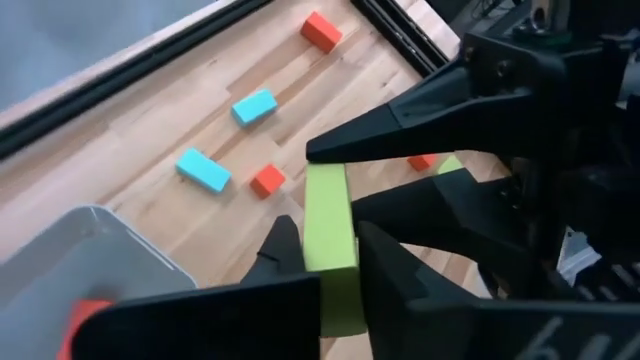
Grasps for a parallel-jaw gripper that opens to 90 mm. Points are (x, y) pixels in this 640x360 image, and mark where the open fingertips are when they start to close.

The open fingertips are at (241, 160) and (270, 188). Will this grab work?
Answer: No

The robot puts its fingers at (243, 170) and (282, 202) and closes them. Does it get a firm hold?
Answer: Yes

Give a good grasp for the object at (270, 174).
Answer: [[251, 170], [279, 197]]

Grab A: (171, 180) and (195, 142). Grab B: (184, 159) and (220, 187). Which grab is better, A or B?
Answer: A

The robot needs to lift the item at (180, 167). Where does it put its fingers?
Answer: [[190, 189], [215, 157]]

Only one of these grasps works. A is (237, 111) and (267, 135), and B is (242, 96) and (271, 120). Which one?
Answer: B

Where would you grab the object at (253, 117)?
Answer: [[242, 95], [264, 124]]

